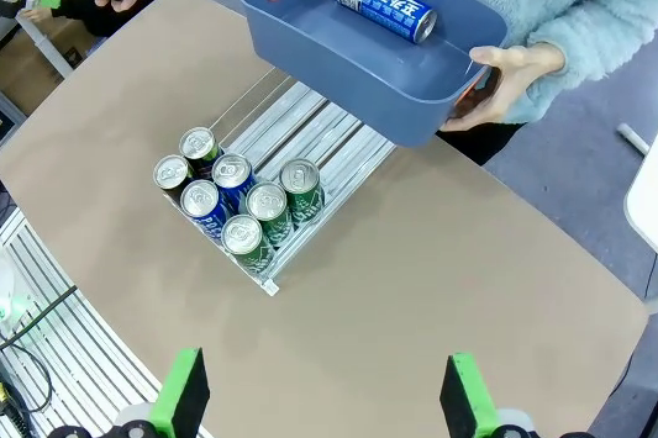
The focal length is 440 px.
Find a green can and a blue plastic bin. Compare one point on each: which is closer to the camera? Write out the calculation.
Green can: pixel (246, 242), depth ~ 53.7 cm
Blue plastic bin: pixel (396, 103), depth ~ 41.7 cm
Comparison: 41.7 < 53.7
Answer: blue plastic bin
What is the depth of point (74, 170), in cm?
75.2
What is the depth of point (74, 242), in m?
0.709
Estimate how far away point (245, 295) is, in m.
0.660
